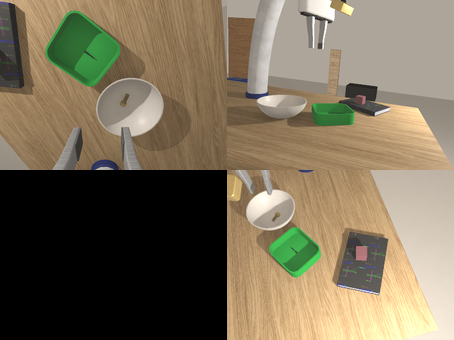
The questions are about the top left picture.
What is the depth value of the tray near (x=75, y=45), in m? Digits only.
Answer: 0.30
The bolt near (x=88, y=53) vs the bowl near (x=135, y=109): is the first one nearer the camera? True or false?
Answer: true
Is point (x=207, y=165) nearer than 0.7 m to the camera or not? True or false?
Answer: true
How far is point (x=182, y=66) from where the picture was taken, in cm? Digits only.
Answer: 33
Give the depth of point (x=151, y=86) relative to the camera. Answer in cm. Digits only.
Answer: 30
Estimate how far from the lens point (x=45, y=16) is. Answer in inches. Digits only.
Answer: 11
